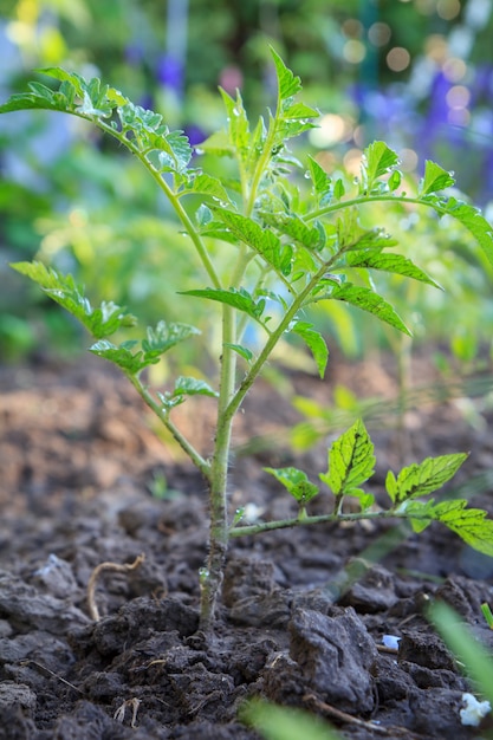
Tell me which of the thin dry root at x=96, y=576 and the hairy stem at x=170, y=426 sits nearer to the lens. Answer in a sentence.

Of the thin dry root at x=96, y=576 and the hairy stem at x=170, y=426, the camera is closer to the hairy stem.

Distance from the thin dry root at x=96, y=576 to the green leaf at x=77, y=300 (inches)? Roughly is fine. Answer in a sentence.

The 3D distance between the green leaf at x=77, y=300 and the thin dry root at x=96, y=576 comes to 6 inches.

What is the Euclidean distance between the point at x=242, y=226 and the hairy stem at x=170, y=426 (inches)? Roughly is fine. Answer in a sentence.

The point at x=242, y=226 and the hairy stem at x=170, y=426 sit about 4 inches from each other.

